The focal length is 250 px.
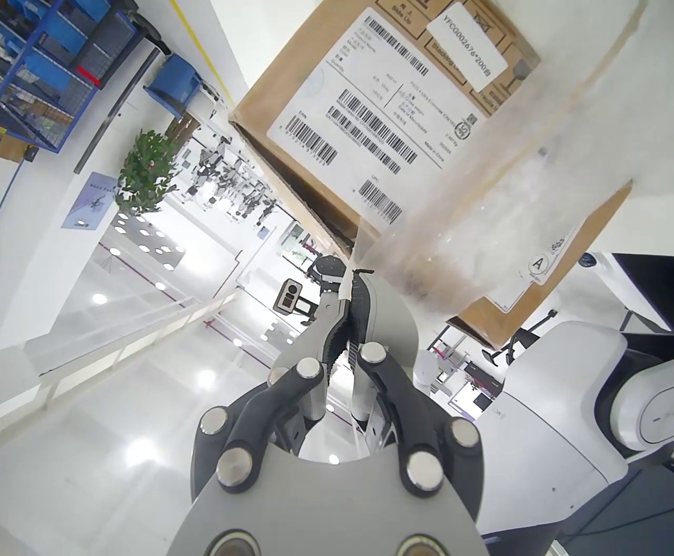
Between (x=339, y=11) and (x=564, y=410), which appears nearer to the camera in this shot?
(x=339, y=11)

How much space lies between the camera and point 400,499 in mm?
53

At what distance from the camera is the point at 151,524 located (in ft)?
8.072

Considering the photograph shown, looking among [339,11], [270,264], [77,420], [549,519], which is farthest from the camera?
[270,264]

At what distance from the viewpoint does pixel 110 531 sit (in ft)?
7.304

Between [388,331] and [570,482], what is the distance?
51.5 cm

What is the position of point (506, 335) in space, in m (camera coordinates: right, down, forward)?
(0.124, 0.038, 0.179)

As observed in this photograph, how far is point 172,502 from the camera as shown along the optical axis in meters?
2.716

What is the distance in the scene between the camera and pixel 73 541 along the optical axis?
1.988 metres

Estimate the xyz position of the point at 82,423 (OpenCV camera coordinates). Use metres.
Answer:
(-2.859, 1.596, 2.814)

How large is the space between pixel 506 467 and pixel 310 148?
56.3 cm

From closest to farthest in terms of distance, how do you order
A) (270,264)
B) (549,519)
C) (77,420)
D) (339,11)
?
(339,11) → (549,519) → (77,420) → (270,264)

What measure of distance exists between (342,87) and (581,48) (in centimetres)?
13.9

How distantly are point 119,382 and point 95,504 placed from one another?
149.7cm

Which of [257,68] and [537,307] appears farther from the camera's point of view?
[257,68]

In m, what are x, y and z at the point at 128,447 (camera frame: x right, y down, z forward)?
(-2.366, 1.902, 2.906)

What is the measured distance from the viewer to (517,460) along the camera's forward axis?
0.411m

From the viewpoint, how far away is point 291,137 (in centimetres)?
14.8

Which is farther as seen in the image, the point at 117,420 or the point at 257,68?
the point at 117,420

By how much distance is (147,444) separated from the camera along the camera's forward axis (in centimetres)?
305.2

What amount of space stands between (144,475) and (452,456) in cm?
402.5

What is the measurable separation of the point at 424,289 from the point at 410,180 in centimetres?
6.9

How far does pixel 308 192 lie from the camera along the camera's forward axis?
0.519 feet
